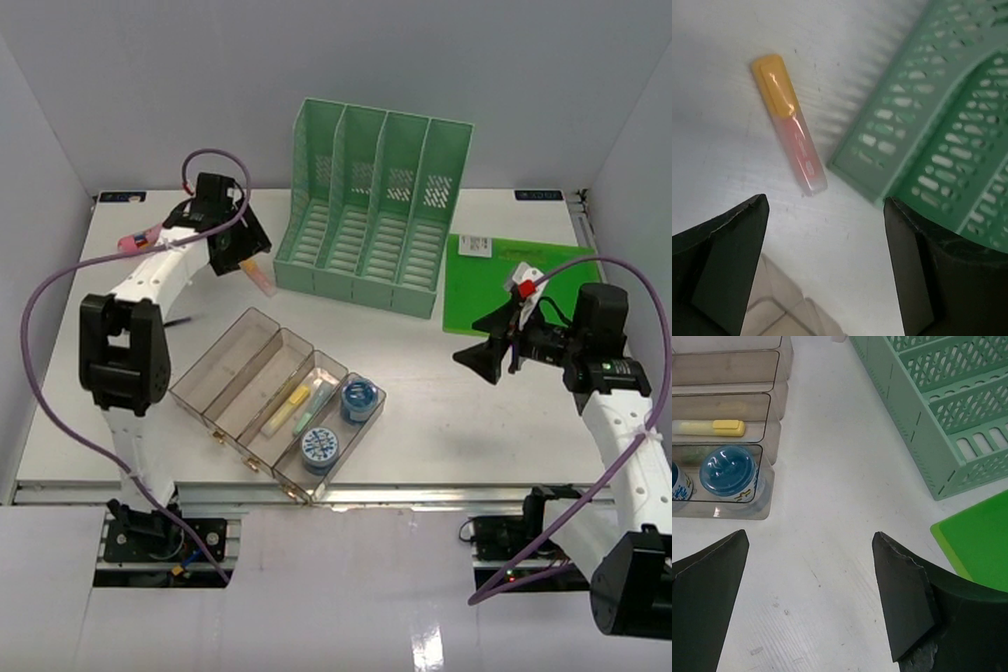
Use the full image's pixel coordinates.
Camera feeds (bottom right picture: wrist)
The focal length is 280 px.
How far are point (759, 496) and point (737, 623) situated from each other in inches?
5.87

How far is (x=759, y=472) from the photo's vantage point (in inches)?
12.40

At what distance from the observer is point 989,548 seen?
328 millimetres

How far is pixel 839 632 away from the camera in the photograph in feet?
0.98

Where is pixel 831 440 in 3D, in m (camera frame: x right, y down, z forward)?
(-0.012, -0.091, 0.395)

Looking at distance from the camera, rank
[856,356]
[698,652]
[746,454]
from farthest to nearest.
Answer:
[856,356], [746,454], [698,652]

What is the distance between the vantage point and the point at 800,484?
37.1cm

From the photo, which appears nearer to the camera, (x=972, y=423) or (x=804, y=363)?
(x=972, y=423)

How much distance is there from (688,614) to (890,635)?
0.08 m

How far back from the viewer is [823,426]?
1.330 ft

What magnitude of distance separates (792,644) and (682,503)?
0.21 metres

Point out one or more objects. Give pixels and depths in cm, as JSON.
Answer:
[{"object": "yellow highlighter", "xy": [709, 428], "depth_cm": 39.5}]

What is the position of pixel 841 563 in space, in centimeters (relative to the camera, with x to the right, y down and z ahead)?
(0.2, 7.1, 32.8)

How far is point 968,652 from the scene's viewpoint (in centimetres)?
6.1

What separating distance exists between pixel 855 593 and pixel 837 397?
0.29 m

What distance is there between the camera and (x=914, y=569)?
0.09 meters

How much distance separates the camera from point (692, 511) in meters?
0.34

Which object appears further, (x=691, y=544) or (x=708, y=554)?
(x=691, y=544)
